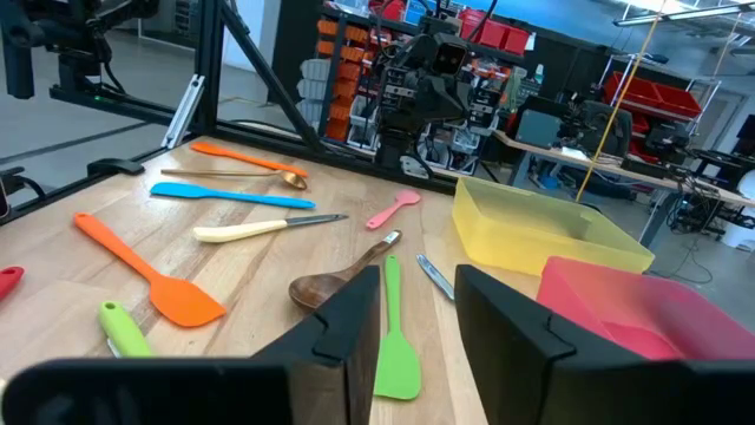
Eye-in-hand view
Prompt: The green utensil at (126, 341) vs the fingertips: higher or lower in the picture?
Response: Lower.

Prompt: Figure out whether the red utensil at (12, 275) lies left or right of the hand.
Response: Left.

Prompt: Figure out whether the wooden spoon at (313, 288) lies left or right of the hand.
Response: Left.

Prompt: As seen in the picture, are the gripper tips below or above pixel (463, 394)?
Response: Above.

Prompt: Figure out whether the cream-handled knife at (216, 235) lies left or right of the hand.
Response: Left.

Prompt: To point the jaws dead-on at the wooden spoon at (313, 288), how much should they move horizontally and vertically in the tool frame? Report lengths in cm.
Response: Left by 7.2 centimetres and down by 12.8 centimetres.

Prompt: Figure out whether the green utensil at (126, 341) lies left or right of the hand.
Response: Left.

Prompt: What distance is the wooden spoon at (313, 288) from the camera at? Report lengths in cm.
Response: 34.3 centimetres.

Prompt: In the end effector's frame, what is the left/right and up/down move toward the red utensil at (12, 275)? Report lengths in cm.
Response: Left by 28.9 centimetres and down by 8.8 centimetres.

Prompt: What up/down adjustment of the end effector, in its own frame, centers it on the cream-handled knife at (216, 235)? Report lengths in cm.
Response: Down by 10.7 centimetres.

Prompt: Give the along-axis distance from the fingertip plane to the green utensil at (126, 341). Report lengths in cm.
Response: 11.4 centimetres.

